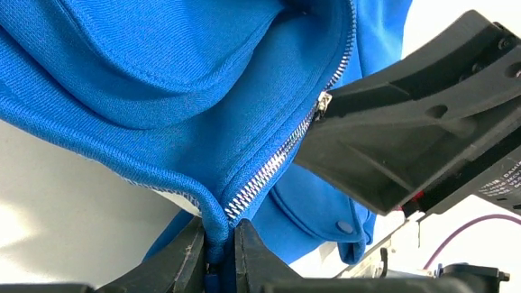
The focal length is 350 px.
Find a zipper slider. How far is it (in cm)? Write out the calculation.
Pixel: (324, 99)
Edge pixels: (314, 120), (327, 92)
Span in pixels = √((327 − 314)² + (120 − 92)²) = 31 px
True span ≈ 1.6 cm
Distance = focal length × true span ÷ span in pixels = 350 × 1.6 ÷ 31 = 18.1 cm
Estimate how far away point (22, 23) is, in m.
0.115
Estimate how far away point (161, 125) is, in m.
0.141
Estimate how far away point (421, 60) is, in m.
0.176
